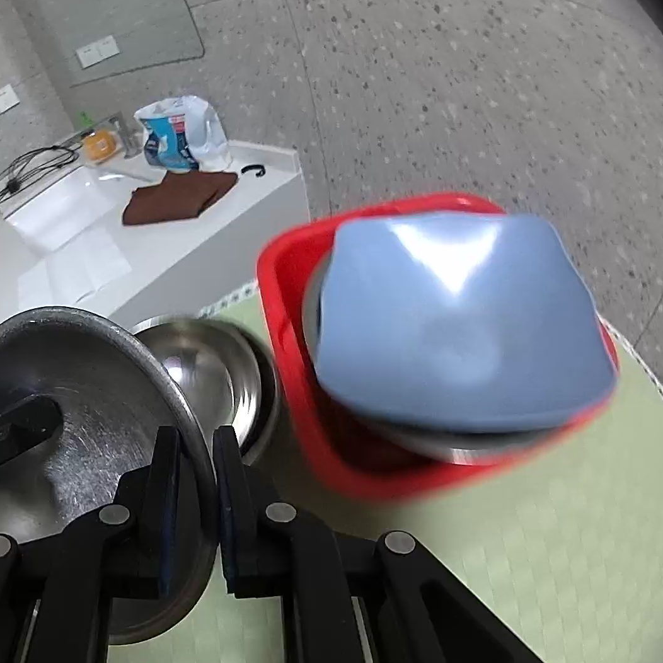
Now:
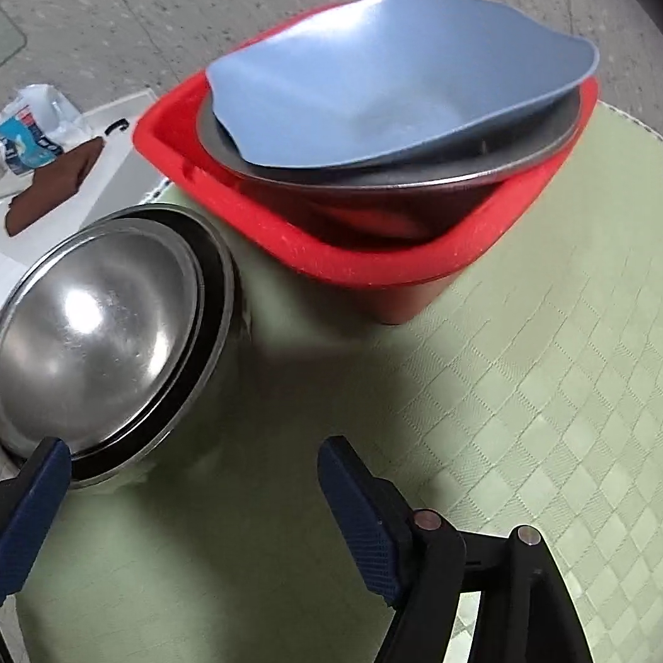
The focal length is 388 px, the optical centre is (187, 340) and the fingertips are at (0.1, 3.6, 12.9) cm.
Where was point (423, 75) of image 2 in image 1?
[492, 314]
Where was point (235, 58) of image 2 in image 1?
[364, 226]
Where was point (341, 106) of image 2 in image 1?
[419, 311]
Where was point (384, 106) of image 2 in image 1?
[452, 323]
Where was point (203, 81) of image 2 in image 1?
[331, 235]
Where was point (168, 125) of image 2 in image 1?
[289, 262]
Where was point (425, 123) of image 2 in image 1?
[469, 357]
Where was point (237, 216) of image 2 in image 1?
[294, 397]
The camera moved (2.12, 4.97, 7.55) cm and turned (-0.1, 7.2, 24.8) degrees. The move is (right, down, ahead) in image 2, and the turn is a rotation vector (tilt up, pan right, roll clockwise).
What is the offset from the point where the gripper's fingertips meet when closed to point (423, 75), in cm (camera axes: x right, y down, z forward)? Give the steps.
Match in image 1: (492, 314)
Lens distortion: too large to triangulate
Depth ~ 14.8 cm
Right of the camera ~ 13.1 cm
Down from the camera ~ -14.7 cm
From the fingertips = (right, down, depth) - fingertips = (13.1, -14.7, 14.8) - (0.1, 3.6, 12.9) = (13.0, -18.3, 1.9) cm
Would the fingertips close on that exact spot? no
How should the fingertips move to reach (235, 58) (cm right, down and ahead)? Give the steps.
Match in image 1: (364, 226)
Lens distortion: too large to triangulate
Depth ~ 18.4 cm
Right of the camera ~ 2.8 cm
Down from the camera ~ -16.6 cm
From the fingertips = (right, down, depth) - fingertips = (2.8, -16.6, 18.4) - (0.1, 3.6, 12.9) = (2.7, -20.2, 5.5) cm
Would the fingertips close on that exact spot? no
